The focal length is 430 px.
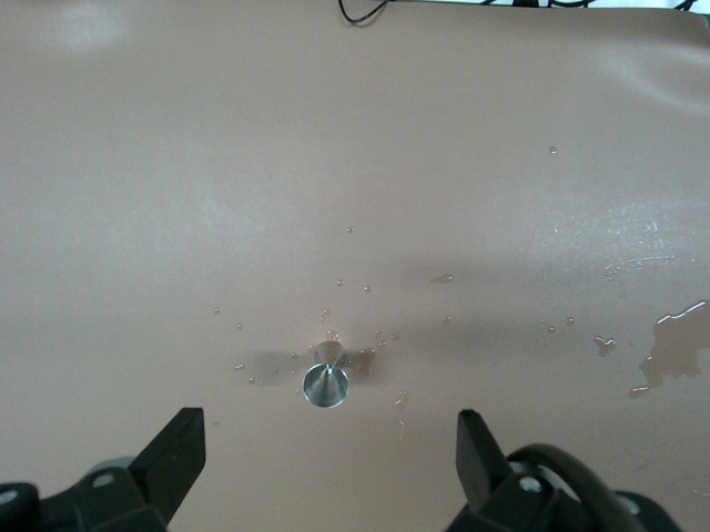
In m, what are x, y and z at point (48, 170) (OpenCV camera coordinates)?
(-0.390, -0.126, 0.535)

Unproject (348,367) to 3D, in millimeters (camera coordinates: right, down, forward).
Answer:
(-12, 127, 565)

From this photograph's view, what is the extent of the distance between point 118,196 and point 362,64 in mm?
351

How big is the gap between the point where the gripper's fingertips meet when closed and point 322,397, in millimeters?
308

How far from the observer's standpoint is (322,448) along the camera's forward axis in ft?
1.869

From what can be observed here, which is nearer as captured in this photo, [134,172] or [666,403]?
[134,172]

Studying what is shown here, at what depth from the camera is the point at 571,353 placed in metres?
0.574

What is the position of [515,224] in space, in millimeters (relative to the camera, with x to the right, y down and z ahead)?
(205, -60, 561)

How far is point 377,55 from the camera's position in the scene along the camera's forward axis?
1.779 feet

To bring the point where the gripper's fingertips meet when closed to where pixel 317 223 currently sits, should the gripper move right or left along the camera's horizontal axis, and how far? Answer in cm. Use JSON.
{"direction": "left", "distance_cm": 4.2}

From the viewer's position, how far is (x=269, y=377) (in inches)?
22.11

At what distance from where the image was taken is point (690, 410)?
1.920 ft

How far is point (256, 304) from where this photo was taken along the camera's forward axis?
21.86 inches

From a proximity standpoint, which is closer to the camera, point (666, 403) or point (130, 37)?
point (130, 37)

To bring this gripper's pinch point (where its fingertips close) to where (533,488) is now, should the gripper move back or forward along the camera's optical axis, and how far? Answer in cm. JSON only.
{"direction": "back", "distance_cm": 6.1}

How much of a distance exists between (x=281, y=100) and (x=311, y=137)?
6.0 cm

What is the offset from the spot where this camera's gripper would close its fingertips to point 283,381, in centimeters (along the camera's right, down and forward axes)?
(-8.8, 8.4, 39.8)

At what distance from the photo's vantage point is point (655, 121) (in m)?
0.559

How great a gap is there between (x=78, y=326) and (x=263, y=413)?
0.865ft

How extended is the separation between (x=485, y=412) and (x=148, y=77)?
614 mm

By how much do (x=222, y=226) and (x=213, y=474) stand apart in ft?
1.080

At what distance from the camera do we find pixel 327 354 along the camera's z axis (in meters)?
0.554

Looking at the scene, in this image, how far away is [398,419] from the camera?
0.571 meters

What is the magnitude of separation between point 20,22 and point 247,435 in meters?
0.587
